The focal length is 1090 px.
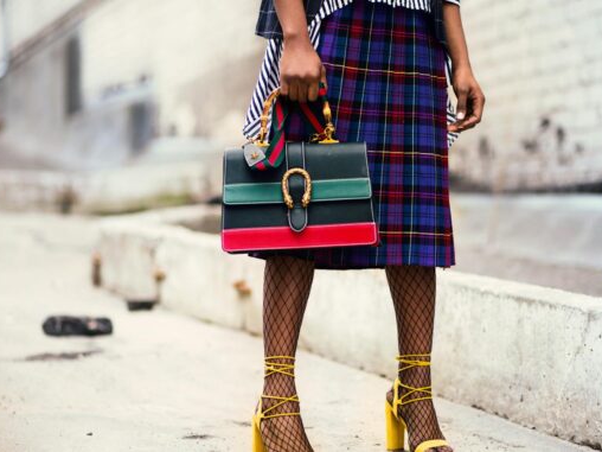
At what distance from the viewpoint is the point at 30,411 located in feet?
10.3

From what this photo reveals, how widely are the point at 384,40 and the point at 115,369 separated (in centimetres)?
201

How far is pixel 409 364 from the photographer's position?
7.91 feet

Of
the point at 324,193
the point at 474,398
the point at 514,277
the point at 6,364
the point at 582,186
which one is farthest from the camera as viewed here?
the point at 582,186

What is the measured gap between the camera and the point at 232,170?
7.22 feet

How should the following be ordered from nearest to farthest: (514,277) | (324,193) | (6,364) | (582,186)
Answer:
1. (324,193)
2. (6,364)
3. (514,277)
4. (582,186)

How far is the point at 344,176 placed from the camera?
221 cm

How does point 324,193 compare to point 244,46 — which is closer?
point 324,193

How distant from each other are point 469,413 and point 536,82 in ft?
18.9

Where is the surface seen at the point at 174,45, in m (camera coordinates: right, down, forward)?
(-1.62, -2.31, 14.05)

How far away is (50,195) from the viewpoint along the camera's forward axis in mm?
13986

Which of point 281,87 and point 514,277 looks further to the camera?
point 514,277

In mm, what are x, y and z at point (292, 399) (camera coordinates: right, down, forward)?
(-18, 361, 2285)

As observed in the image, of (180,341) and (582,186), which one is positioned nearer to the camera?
(180,341)

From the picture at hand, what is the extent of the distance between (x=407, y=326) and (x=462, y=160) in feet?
23.0

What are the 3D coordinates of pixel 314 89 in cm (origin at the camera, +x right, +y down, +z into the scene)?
(3, -27, 219)

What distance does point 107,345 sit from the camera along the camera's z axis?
4.50 metres

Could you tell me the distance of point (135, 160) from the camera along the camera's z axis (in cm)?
1478

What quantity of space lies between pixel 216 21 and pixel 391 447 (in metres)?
10.8

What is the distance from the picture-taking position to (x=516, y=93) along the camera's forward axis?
870 centimetres

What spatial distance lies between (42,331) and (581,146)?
4514 mm

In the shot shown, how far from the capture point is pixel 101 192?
14.6 metres

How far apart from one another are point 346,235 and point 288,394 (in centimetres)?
37
